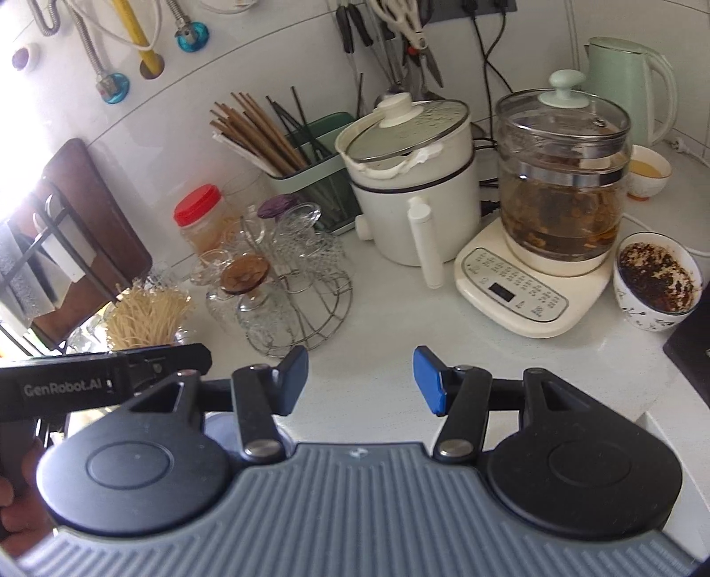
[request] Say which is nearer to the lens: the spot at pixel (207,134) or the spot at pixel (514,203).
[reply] That's the spot at pixel (514,203).
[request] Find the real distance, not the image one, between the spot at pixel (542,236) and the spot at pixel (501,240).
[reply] They're about 88 millimetres apart.
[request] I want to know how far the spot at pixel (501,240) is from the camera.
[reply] Maybe 392 millimetres.
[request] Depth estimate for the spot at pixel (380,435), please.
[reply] I'd estimate 304 millimetres.
